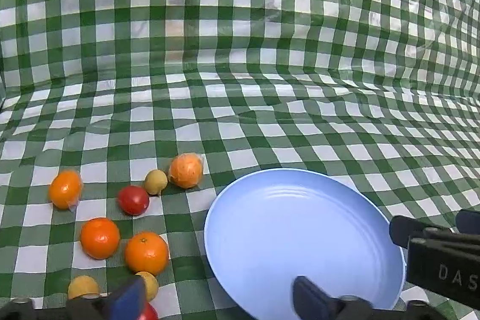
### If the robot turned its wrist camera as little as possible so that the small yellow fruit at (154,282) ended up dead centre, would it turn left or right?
left

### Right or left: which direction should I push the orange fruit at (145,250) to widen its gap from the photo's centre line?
left

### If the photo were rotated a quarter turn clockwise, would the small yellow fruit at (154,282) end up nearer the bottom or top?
top

